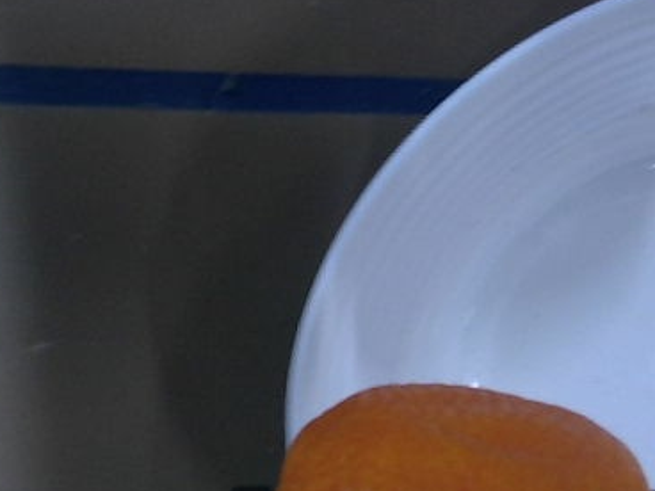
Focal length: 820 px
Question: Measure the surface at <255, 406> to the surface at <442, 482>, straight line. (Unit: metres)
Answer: approx 0.118 metres

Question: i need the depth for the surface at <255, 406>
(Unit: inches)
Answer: It's roughly 9.1 inches from the lens.

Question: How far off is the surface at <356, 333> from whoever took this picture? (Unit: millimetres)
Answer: It's about 210 millimetres away.

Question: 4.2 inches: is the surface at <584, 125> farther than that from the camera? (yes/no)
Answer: Yes.

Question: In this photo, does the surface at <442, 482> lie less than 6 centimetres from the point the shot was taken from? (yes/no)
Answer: No.

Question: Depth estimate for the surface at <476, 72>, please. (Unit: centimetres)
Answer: The camera is 20.9 centimetres from the surface at <476, 72>.

